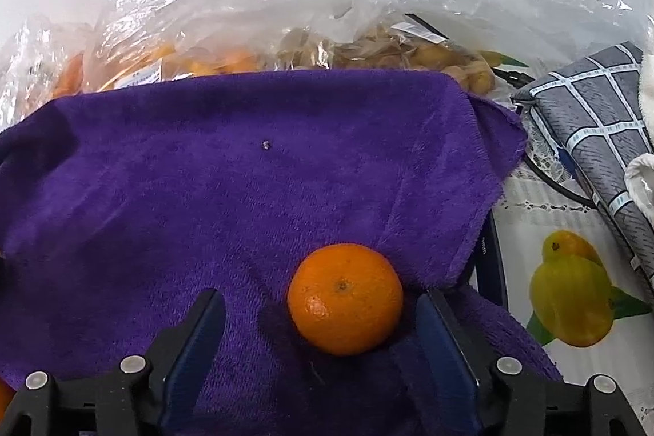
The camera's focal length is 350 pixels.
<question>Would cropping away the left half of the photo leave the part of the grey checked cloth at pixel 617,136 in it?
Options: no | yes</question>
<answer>yes</answer>
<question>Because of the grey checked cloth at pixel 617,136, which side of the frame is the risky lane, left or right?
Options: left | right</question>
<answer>right</answer>
